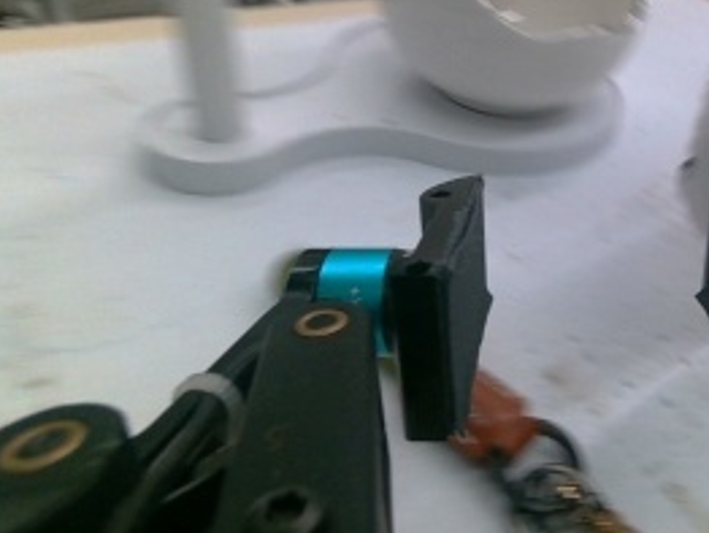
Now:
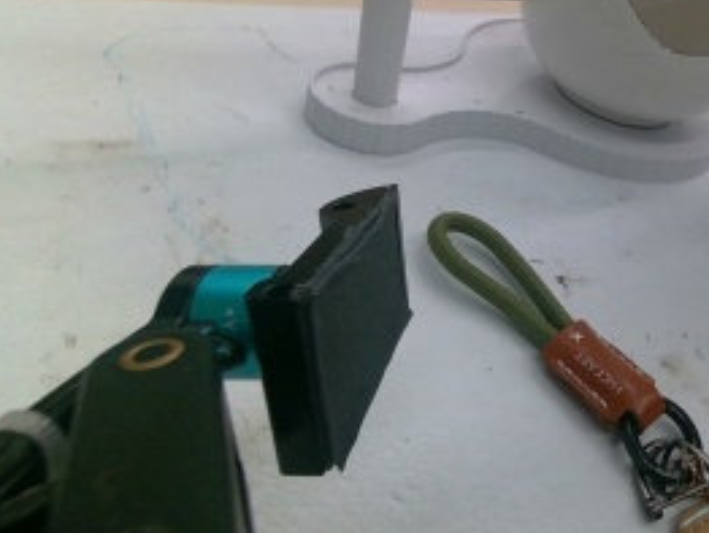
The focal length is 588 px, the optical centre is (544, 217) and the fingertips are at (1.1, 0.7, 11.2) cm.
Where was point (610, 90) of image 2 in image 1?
[480, 84]
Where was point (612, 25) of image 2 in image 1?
[464, 14]
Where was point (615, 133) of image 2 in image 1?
[499, 128]
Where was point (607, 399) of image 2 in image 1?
[474, 434]
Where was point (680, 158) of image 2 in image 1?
[569, 144]
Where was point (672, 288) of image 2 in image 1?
[562, 289]
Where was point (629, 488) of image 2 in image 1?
[501, 529]
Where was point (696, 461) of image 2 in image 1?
[577, 486]
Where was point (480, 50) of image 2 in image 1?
[352, 59]
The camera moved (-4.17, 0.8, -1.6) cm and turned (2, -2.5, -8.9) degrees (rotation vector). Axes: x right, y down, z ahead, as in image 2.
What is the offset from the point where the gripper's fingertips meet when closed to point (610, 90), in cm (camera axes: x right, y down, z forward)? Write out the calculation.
In image 1: (480, 84)
Lens distortion: small
With the camera's turn undone = (480, 84) rotated by (-2, 2.5, 8.9) degrees = (526, 99)
Shift in x = 526 - 610 = -84 px
Pixels from centre = 526 - 544 = -18 px
Depth = (focal length × move right - pixels from centre × move ahead) / shift = (588 × (-4.17) - (-18) × (-1.6)) / (-84) = (-2451.96 - 28.8) / (-84) = -2480.76 / (-84) = 29.5 cm
Right of the camera = (x - centre x) × depth / focal length = (610 - 544) × 29.5 / 588 = 3.3 cm
Down from the camera = (y - centre y) × depth / focal length = (90 - 217) × 29.5 / 588 = -6.4 cm
Offset = (right, down, depth) - fingertips = (3.3, -6.4, 29.5) - (1.1, 0.7, 11.2) = (2.2, -7.1, 18.3) cm
Between the fingers? no
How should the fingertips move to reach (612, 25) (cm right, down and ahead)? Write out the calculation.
In image 1: (464, 14)
Lens distortion: small
With the camera's turn undone = (464, 14) rotated by (-2, 2.5, 8.9) degrees = (521, 30)
Shift in x = 521 - 612 = -91 px
Pixels from centre = 521 - 544 = -23 px
Depth = (focal length × move right - pixels from centre × move ahead) / shift = (588 × (-4.17) - (-23) × (-1.6)) / (-91) = (-2451.96 - 36.8) / (-91) = -2488.76 / (-91) = 27.3 cm
Right of the camera = (x - centre x) × depth / focal length = (612 - 544) × 27.3 / 588 = 3.2 cm
Down from the camera = (y - centre y) × depth / focal length = (25 - 217) × 27.3 / 588 = -8.9 cm
Offset = (right, down, depth) - fingertips = (3.2, -8.9, 27.3) - (1.1, 0.7, 11.2) = (2.1, -9.6, 16.1) cm
Between the fingers? no
